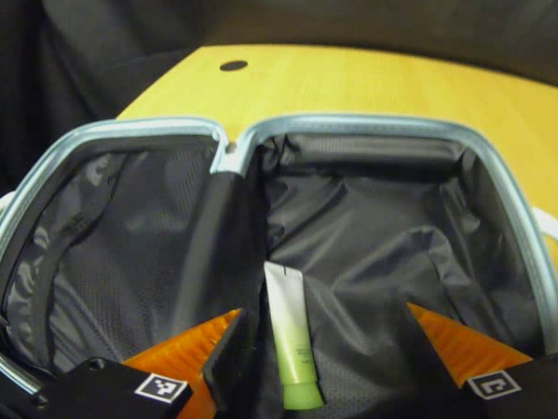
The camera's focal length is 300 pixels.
Q: Pixel (x=211, y=330) is less than 200 mm from camera, true? (Y/N)
A: Y
Q: I wonder if the yellow wood-grain worktop at pixel (x=437, y=100) is further away from the camera than the suitcase at pixel (x=380, y=127). (Y/N)
A: Y
Q: Pixel (x=271, y=61) is how far from the camera?
A: 529 mm
Q: What's the distance to pixel (x=351, y=81) from the camera position?
A: 458 mm
Q: Find the distance between pixel (x=497, y=368) and the camera.
A: 67 mm
